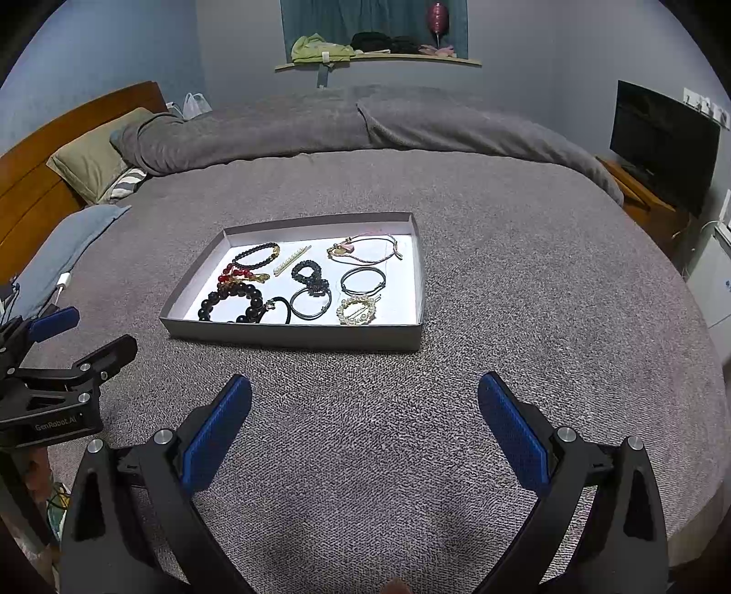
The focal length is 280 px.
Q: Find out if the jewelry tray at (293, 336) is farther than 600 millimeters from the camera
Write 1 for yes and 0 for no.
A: 0
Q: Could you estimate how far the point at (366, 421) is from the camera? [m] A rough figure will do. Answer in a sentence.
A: From where the picture was taken, the point at (366, 421) is about 0.20 meters away.
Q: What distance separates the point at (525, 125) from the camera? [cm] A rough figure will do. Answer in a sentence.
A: The estimated depth of the point at (525, 125) from the camera is 61 centimeters.
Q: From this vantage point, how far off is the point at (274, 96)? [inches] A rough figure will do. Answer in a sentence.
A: From the viewpoint of this photo, the point at (274, 96) is 41 inches away.
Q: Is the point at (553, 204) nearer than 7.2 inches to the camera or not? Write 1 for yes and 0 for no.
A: 0
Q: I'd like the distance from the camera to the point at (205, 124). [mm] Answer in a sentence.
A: Seen from the camera, the point at (205, 124) lies at a depth of 909 millimeters.
